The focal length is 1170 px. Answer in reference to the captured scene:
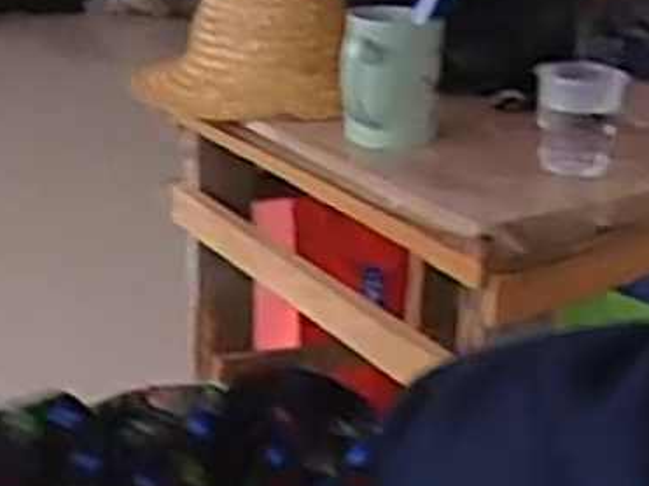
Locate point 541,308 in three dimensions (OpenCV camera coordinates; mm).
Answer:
(165, 50, 891)

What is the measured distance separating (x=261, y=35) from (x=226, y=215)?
0.651 ft

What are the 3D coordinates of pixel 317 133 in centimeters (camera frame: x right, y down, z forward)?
(-0.6, -9.4, 101.1)

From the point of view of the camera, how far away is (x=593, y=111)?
0.923m

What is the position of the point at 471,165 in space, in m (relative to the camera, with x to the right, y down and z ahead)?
(0.119, -0.063, 0.947)

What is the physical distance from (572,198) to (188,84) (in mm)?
430

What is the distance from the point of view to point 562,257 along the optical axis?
2.887 feet

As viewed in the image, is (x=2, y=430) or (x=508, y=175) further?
(x=508, y=175)

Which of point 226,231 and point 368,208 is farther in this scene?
point 226,231

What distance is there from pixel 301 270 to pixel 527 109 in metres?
0.260

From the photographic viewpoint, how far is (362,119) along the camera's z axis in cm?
98.6

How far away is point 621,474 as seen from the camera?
215mm

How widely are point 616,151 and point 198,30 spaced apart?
1.511 ft

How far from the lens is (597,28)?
1.377m

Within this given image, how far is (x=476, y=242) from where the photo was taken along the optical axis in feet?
2.734

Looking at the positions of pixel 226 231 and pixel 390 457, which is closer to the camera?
pixel 390 457

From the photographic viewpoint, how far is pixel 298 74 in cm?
110.7

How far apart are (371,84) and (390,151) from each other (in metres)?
0.071

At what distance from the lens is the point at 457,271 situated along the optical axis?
863 millimetres

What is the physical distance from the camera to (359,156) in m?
0.969

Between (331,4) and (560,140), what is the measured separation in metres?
0.272

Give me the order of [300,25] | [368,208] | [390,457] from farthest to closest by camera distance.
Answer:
1. [300,25]
2. [368,208]
3. [390,457]

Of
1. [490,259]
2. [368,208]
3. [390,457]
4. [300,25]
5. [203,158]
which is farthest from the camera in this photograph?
[203,158]
